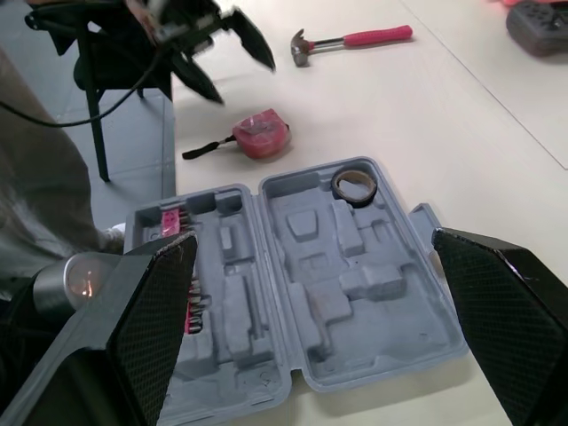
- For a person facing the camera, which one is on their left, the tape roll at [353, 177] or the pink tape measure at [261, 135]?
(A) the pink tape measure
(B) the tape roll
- B
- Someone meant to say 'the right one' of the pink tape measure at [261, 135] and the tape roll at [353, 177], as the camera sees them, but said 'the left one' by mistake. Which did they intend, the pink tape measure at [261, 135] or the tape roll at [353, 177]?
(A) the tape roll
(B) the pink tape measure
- A
